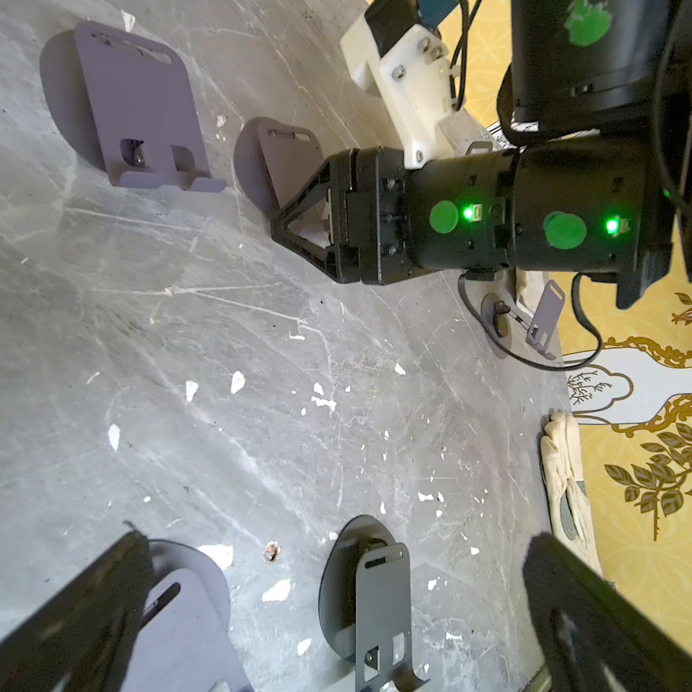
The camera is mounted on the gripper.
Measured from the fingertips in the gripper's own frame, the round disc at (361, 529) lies 0.9 in right, 6.3 in down and 5.2 in forward.
